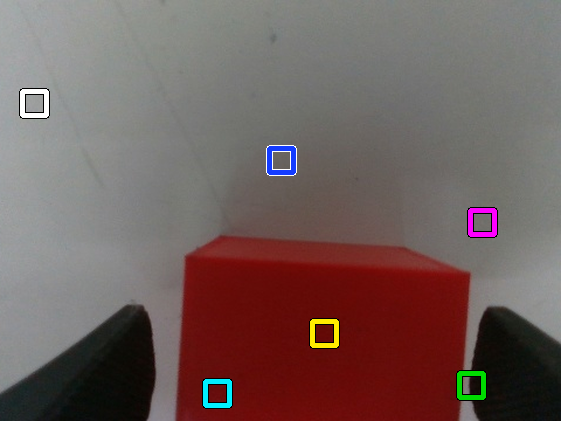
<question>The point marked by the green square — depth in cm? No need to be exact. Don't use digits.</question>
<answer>Twelve centimetres.</answer>
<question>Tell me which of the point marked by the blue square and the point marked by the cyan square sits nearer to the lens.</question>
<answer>The point marked by the cyan square.</answer>
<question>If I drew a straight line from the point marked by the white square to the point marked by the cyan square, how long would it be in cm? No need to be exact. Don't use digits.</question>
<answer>Nine centimetres.</answer>
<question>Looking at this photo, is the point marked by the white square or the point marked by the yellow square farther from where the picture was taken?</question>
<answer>The point marked by the white square.</answer>
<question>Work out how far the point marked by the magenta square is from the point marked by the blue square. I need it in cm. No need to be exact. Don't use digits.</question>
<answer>Six centimetres.</answer>
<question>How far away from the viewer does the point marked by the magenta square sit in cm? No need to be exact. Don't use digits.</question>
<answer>Fourteen centimetres.</answer>
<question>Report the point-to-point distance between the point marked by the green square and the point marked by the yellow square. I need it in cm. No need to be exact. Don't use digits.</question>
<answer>Four centimetres.</answer>
